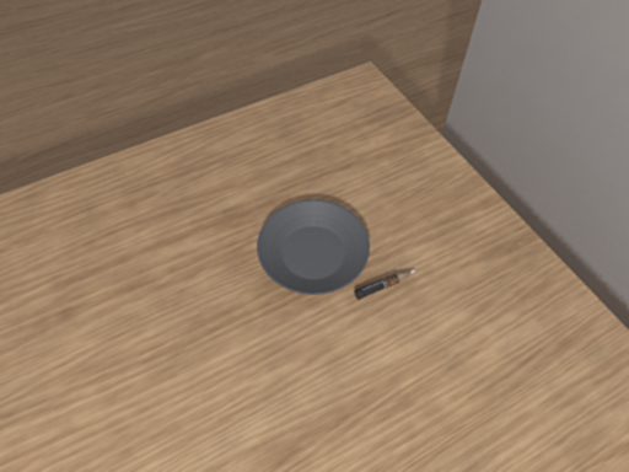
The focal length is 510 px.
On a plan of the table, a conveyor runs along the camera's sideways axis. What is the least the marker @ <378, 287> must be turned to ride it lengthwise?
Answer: 25°
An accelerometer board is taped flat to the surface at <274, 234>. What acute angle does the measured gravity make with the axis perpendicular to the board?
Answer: 34°
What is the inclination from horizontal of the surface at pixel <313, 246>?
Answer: 0°
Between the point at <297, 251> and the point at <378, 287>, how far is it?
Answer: 127 millimetres
